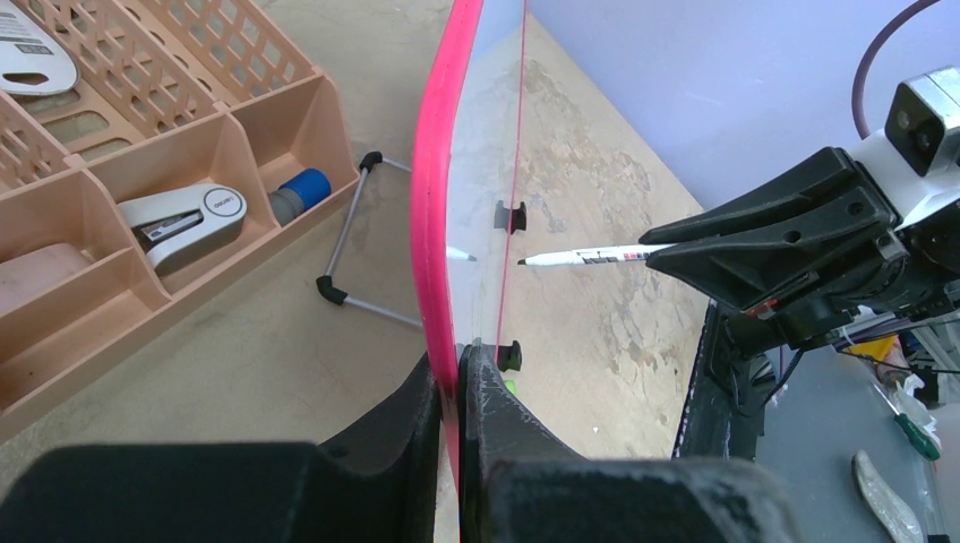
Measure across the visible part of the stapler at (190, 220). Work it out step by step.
Actual size ≈ 3.9 cm
Edge pixels: (174, 190), (207, 252)
Size in the image = √((207 − 174)² + (252 − 190)²) = 70 px
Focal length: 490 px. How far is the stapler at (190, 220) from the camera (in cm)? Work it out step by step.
Distance = focal length × actual size / size in the image = 490 × 3.9 / 70 = 27.3 cm
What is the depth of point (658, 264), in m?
0.304
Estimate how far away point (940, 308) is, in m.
0.355
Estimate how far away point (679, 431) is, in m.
0.528
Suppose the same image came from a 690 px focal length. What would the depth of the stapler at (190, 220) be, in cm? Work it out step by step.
Distance = focal length × actual size / size in the image = 690 × 3.9 / 70 = 38.4 cm
